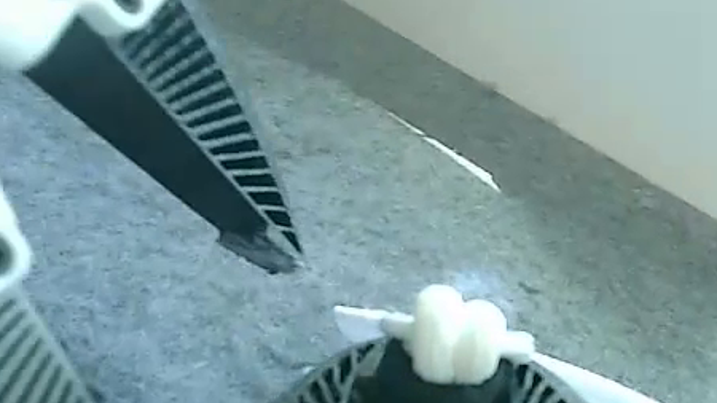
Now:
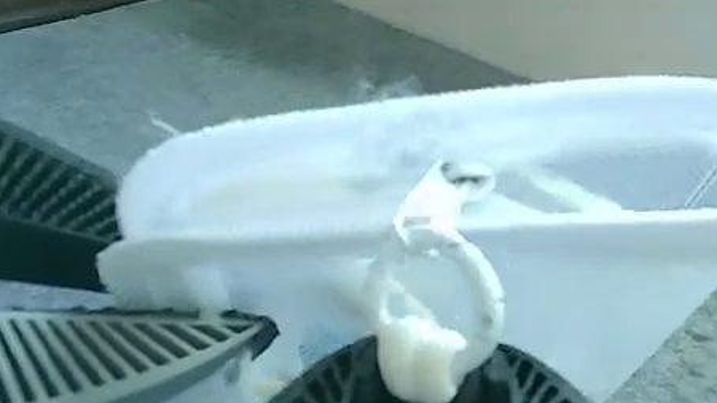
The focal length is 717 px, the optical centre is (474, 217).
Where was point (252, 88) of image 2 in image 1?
hidden
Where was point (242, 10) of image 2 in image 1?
out of view
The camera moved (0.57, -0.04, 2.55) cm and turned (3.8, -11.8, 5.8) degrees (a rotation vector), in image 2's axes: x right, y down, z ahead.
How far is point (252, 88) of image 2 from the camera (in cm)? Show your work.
In image 1: hidden, so can't triangulate
Depth by eye ≈ 57.2 cm
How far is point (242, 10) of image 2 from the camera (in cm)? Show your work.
In image 1: out of view, so can't triangulate
Depth by eye ≈ 69.8 cm
